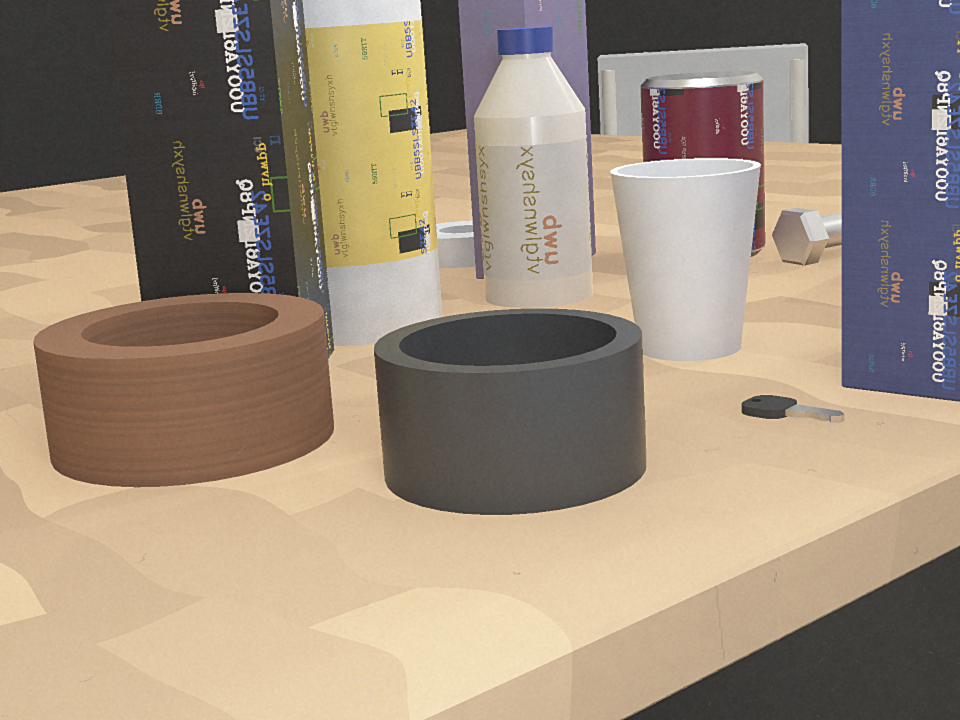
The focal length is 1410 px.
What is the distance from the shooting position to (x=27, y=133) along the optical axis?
3203mm

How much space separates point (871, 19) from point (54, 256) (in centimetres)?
68.6

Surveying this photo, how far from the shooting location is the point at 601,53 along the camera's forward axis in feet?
13.634

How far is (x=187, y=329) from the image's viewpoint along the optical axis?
0.589 meters

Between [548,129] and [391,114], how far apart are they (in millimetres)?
96

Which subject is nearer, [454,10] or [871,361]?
[871,361]

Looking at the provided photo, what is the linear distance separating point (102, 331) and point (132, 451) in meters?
0.079

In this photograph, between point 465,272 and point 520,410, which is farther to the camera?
point 465,272

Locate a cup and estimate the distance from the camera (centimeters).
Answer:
[687, 252], 61.4 centimeters

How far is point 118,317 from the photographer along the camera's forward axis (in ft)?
1.878

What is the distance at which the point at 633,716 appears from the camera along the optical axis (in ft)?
6.405

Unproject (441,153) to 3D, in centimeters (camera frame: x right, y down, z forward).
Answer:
(-4.3, -23.1, 157.8)

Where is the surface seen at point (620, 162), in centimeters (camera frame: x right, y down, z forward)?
(13.8, -19.5, 138.7)

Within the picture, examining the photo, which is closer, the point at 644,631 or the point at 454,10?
the point at 644,631

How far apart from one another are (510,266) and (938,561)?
6.077 ft

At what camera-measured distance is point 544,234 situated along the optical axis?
752 mm

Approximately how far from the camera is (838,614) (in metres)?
2.224

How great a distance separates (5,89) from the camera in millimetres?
3158
